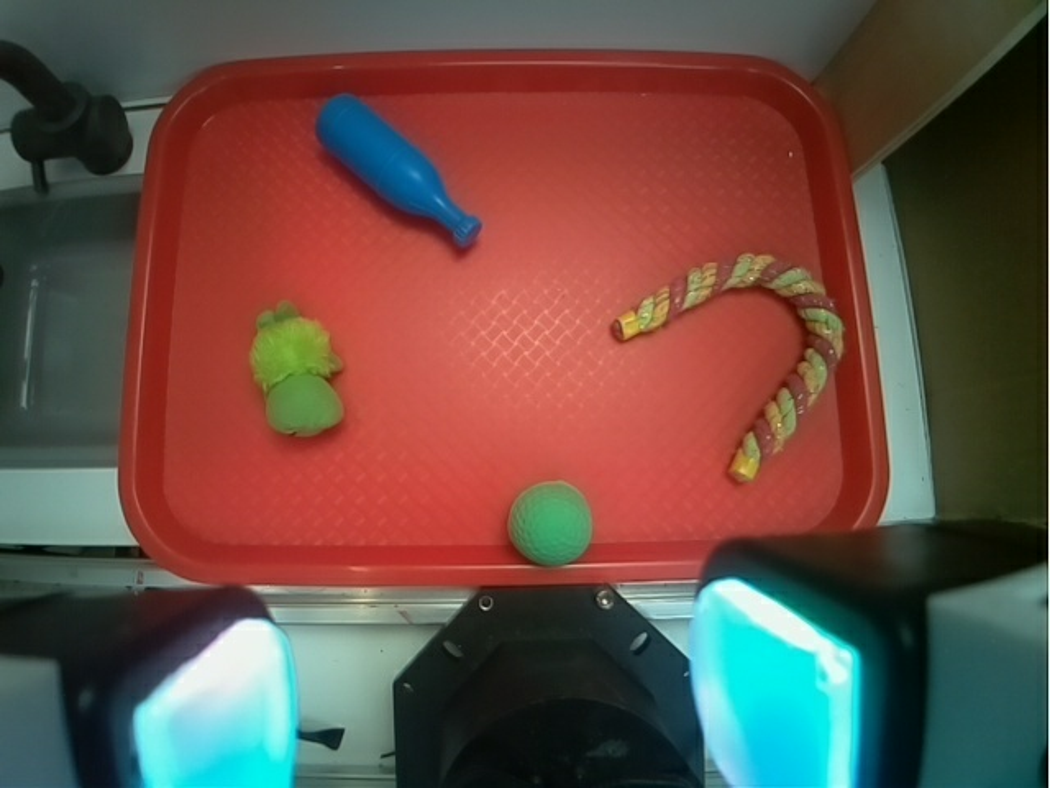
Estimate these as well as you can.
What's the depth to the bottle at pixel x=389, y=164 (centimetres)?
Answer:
28.1 cm
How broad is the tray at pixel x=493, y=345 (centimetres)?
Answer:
39.7 cm
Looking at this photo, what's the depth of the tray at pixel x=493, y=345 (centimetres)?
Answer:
29.0 cm
